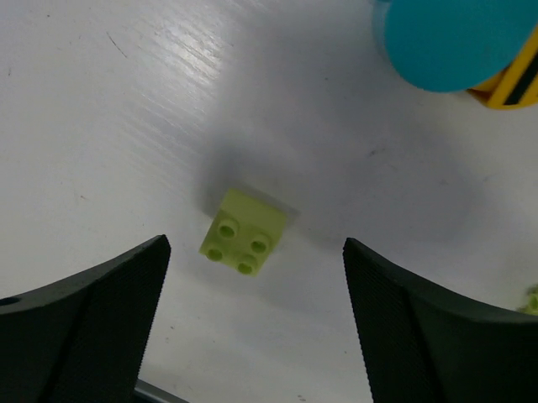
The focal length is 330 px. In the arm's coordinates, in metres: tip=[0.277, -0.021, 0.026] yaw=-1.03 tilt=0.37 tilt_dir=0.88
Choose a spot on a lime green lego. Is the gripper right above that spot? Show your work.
Lime green lego: pixel (244, 235)
Going straight down, the gripper lands at: (255, 239)
Gap right in the image: about -0.006 m
Gap up in the image: about 0.002 m
Image right, in the arm's axes = (cos(yaw), sin(yaw)) = (cos(-1.03), sin(-1.03)) = (0.515, -0.857)
Image up, in the arm's axes = (-sin(yaw), cos(yaw)) = (0.857, 0.515)
Move = gap right * image right + gap up * image up = -0.006 * (0.515, -0.857) + 0.002 * (0.857, 0.515) = (-0.001, 0.006) m
Target = tip + move = (0.277, -0.021) + (-0.001, 0.006) = (0.276, -0.015) m
Length of the move = sqrt((-0.001)^2 + 0.006^2) = 0.006 m
Lined up (within 0.02 m)? 0.006 < 0.02, so yes
